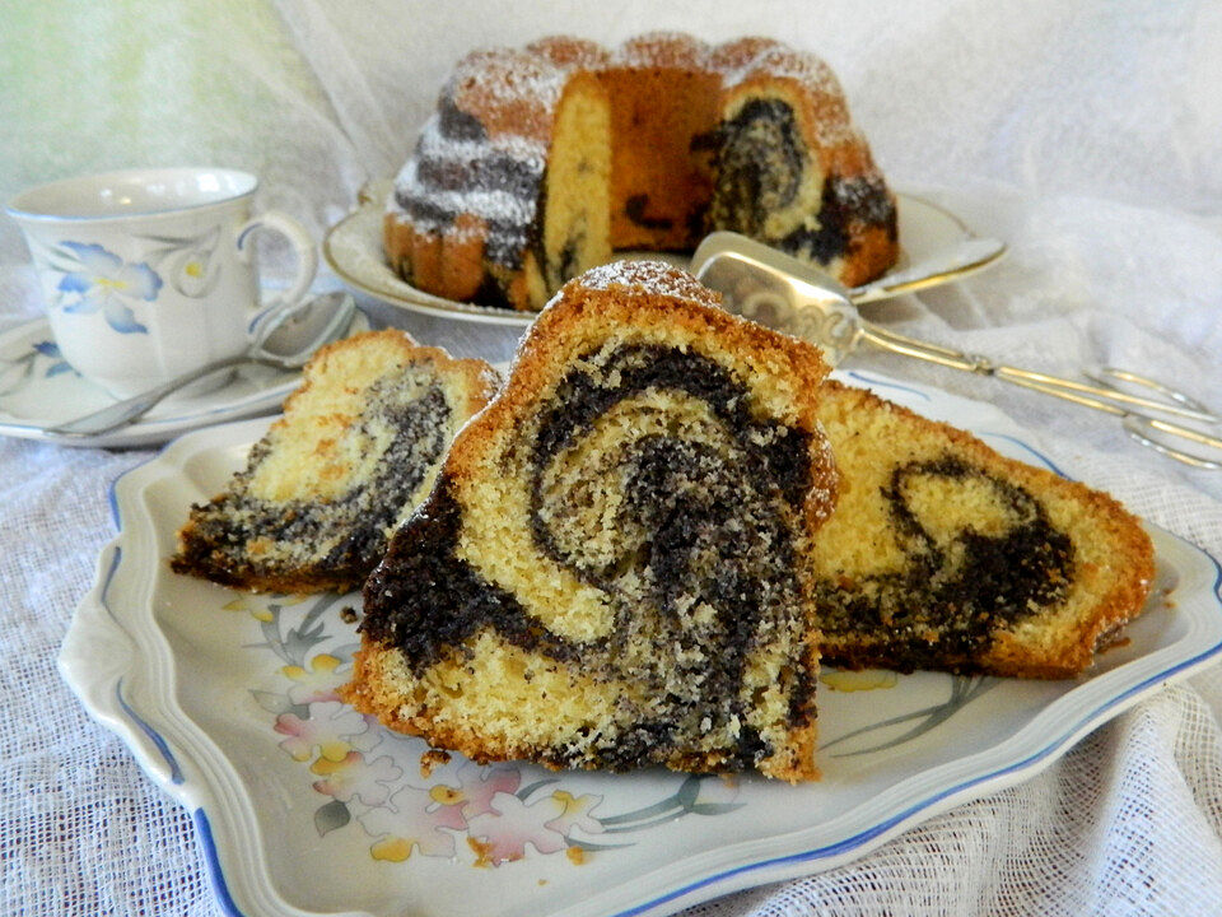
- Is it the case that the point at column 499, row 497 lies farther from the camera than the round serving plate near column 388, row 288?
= No
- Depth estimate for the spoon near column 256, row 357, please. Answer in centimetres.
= 63.7
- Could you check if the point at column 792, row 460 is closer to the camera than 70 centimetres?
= Yes
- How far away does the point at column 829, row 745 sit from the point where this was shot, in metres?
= 0.451
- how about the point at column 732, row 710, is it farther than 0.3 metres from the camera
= Yes
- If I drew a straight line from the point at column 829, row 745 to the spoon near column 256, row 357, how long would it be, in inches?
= 11.6
